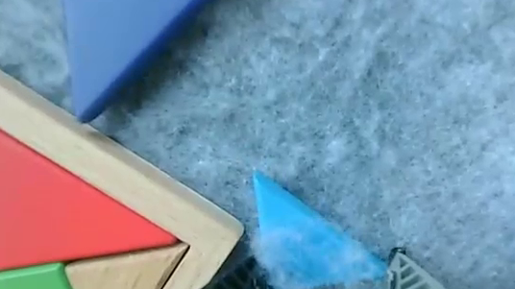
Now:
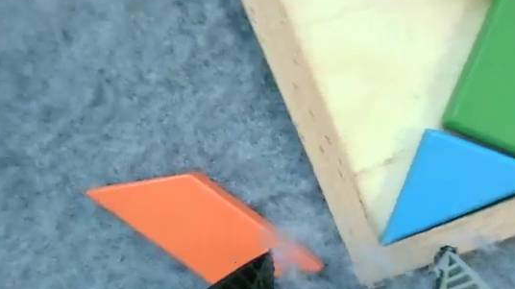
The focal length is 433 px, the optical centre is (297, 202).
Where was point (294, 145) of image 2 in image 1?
out of view
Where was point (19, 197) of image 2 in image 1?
out of view
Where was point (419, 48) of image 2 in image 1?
out of view
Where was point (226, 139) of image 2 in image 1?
out of view
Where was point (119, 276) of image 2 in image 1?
out of view
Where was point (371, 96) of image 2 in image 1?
out of view
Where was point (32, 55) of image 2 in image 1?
out of view
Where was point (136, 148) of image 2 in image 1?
out of view
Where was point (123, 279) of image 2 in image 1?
out of view
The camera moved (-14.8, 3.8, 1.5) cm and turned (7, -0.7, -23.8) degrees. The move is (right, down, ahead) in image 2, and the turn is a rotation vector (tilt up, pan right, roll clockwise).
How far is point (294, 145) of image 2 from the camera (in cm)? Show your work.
Match in image 1: out of view, so can't triangulate
Depth by eye ≈ 12.9 cm
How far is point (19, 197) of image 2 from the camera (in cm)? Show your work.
Match in image 1: out of view, so can't triangulate
Depth by eye ≈ 14.7 cm
